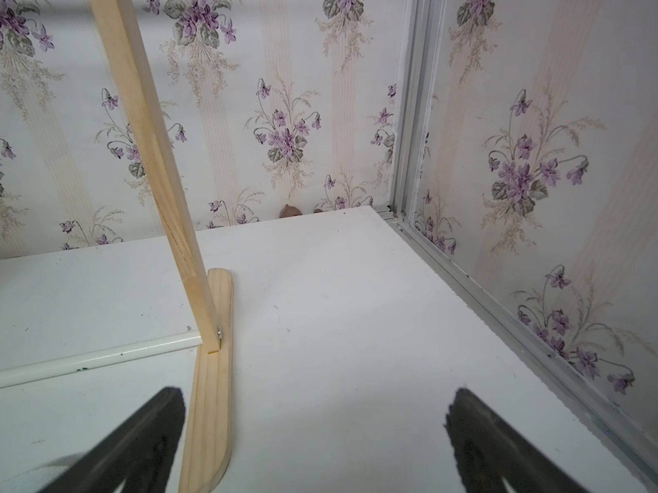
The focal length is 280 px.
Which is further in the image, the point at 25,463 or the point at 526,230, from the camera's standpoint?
the point at 526,230

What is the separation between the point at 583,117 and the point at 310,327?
323 mm

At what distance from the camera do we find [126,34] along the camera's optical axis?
0.423 feet

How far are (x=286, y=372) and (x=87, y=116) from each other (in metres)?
0.439

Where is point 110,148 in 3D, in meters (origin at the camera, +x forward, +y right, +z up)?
(0.398, -0.335, 0.139)

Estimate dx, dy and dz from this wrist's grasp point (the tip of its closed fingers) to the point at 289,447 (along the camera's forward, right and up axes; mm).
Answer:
(99, -22, -82)

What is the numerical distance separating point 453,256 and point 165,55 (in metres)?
0.518

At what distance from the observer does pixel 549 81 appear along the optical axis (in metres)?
0.302

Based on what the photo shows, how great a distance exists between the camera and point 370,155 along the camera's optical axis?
52.4cm

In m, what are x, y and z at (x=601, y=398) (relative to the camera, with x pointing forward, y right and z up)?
(0.284, 0.258, -0.136)

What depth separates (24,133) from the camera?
360 millimetres

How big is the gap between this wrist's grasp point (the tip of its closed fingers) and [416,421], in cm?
15.5

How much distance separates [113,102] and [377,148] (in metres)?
0.428

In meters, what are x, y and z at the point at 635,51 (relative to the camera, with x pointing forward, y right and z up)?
(0.241, 0.246, 0.148)

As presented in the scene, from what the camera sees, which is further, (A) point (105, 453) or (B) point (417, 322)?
(B) point (417, 322)

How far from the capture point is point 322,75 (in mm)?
442

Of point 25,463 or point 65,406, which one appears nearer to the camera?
point 25,463

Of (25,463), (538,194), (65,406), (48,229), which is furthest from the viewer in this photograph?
(48,229)

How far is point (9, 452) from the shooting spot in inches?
7.24

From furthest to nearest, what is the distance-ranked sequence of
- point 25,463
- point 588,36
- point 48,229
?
point 48,229
point 588,36
point 25,463

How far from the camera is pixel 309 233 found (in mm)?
443

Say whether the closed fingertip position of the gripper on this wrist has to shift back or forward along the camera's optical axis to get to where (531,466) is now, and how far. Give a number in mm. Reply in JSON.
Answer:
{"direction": "back", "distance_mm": 31}

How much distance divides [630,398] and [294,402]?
0.305 meters

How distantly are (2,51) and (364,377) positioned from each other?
563mm

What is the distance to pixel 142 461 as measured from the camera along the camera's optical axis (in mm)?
71

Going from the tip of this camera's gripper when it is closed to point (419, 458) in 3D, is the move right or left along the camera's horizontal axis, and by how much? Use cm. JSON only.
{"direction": "right", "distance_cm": 6.7}

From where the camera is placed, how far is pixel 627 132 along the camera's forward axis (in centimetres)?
25.2
